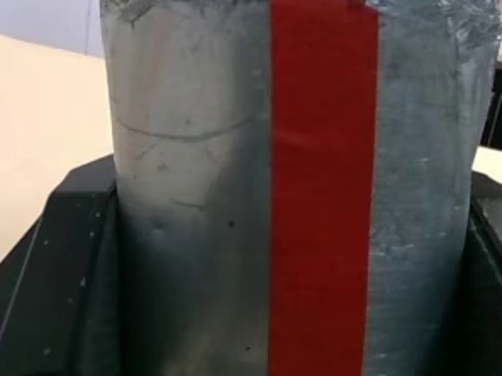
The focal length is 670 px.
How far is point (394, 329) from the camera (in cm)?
6.8
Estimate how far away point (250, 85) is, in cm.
6.3
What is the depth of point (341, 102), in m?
0.06
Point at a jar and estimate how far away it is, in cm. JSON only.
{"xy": [301, 215], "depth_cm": 6.4}
